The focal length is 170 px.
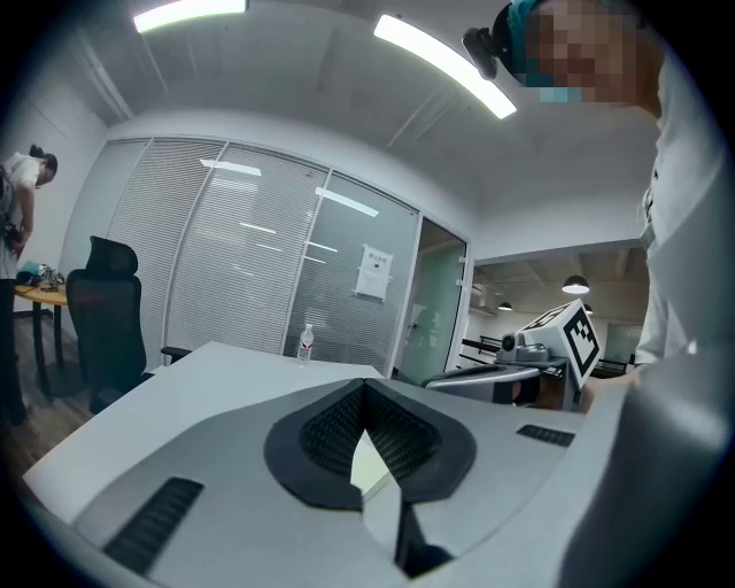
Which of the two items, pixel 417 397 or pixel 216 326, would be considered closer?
pixel 417 397

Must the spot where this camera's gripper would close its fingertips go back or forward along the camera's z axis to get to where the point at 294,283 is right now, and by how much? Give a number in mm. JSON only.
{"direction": "forward", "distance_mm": 1276}

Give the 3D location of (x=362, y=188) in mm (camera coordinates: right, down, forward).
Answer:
(-34, -1114, 1612)

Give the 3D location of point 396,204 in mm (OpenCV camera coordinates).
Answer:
(343, -1014, 1759)

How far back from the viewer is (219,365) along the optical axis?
581 mm

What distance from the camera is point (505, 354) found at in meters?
0.16

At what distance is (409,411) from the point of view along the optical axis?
0.212 feet

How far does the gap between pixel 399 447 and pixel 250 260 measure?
1571mm

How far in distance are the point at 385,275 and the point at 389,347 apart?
2.451 feet

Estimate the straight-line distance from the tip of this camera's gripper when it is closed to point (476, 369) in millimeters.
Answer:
135

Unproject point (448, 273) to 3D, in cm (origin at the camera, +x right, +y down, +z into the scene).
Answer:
(114.8, -31.7, 225.1)

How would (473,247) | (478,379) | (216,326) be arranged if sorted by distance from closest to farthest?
(478,379)
(216,326)
(473,247)

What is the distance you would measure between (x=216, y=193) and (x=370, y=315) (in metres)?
1.82

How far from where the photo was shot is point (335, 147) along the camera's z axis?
5.005 ft

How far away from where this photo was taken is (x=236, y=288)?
121.3cm

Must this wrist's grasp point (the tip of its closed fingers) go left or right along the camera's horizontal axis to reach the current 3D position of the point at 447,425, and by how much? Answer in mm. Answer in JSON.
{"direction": "right", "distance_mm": 21}

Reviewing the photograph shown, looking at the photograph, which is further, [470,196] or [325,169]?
[470,196]

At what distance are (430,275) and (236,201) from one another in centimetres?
240.7

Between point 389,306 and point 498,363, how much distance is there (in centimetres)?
156.9

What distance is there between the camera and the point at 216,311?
1149 mm

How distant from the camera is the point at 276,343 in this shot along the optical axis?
1334 millimetres

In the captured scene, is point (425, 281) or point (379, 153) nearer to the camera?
point (379, 153)

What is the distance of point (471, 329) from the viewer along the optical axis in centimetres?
440.7

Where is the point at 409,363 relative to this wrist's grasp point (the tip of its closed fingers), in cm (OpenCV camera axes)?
(63.9, 93.6, 231.1)

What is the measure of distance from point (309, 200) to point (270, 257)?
0.63m

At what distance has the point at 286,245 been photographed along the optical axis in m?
1.36

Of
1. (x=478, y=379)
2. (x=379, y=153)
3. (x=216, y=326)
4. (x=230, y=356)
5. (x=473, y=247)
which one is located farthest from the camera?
(x=473, y=247)
